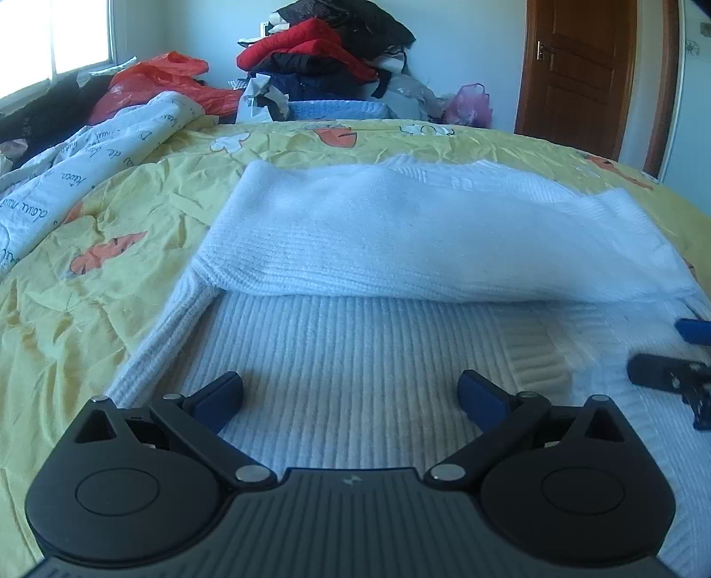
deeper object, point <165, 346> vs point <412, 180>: Point <412, 180>.
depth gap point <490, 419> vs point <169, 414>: 0.026 m.
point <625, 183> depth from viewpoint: 0.425 m.
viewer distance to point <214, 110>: 0.677 m.
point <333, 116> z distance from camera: 0.722 m.
